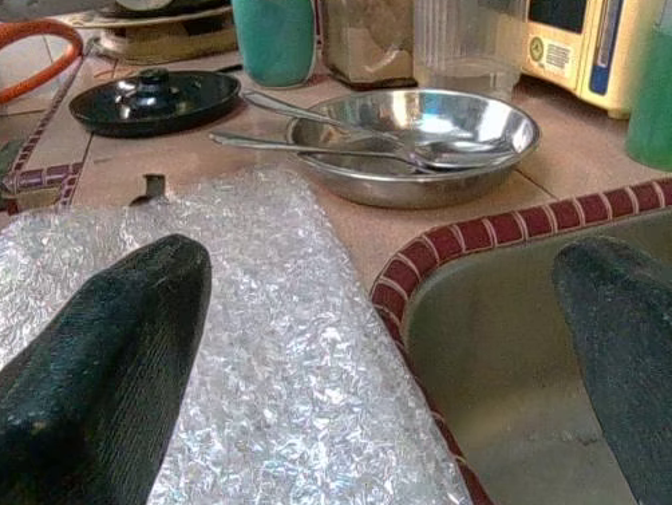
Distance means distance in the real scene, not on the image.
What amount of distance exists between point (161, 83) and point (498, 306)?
0.35 meters

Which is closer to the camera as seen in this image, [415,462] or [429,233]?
[415,462]

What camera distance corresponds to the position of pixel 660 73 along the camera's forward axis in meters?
0.31

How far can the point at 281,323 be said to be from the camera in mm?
205

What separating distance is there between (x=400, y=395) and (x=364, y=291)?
6.4 cm

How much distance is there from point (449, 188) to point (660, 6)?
174 mm

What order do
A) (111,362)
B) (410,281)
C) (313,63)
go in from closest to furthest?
(111,362), (410,281), (313,63)

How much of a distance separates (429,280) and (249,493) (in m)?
0.16

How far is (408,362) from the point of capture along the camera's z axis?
0.20 meters

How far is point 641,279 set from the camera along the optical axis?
0.08m

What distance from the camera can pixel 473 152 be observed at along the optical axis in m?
0.35

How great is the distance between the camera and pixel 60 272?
10.02 inches

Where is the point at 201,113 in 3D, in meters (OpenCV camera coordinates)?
(-0.112, -0.115, 0.444)

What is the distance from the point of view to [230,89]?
19.13 inches

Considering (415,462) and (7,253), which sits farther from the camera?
(7,253)

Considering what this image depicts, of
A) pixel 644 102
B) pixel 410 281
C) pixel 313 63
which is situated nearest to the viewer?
pixel 410 281

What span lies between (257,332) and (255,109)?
322mm

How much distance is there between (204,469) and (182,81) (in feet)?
1.41

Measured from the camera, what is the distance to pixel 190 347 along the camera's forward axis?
8.9 cm

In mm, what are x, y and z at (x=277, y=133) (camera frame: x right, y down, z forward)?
(-47, -95, 429)

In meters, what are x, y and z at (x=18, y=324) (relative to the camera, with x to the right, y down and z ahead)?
(-0.130, 0.029, 0.223)

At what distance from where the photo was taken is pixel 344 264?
24.3 cm

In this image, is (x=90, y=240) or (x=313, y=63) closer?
(x=90, y=240)
